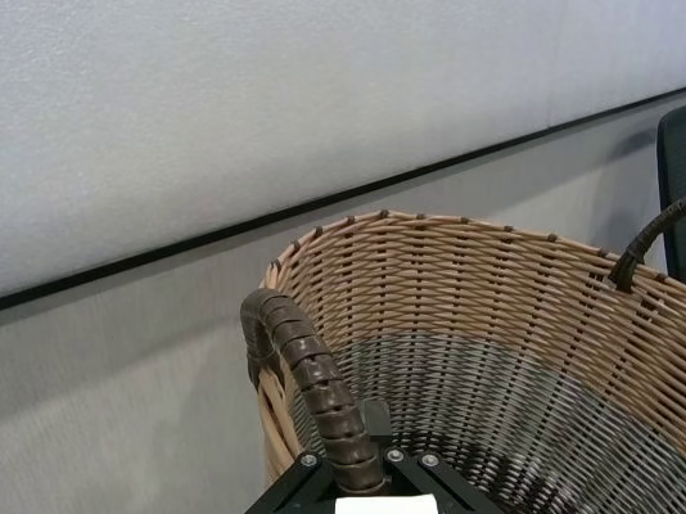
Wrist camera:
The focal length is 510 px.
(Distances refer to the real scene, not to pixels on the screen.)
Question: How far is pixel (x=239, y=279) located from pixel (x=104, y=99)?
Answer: 23.8 centimeters

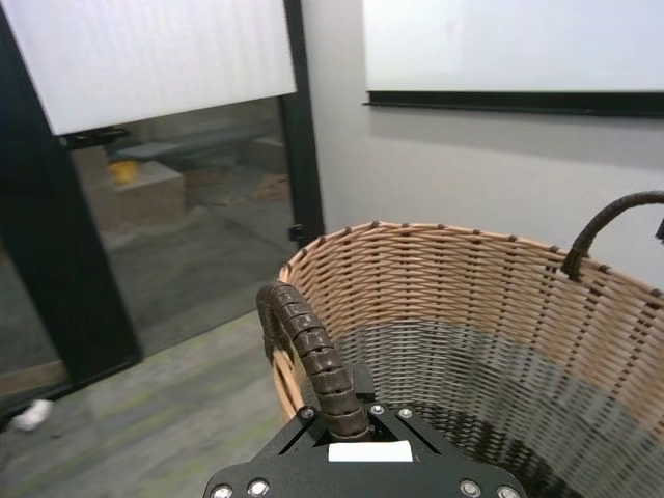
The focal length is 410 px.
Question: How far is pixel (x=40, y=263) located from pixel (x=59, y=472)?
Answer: 73.8 centimeters

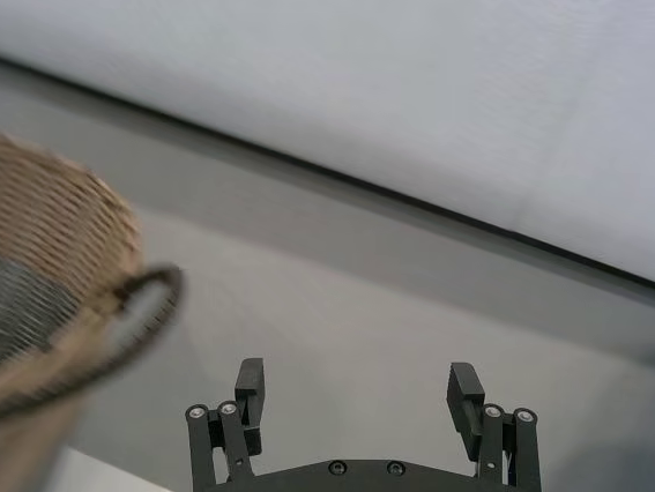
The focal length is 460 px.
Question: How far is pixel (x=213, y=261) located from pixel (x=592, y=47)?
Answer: 52.5 centimeters

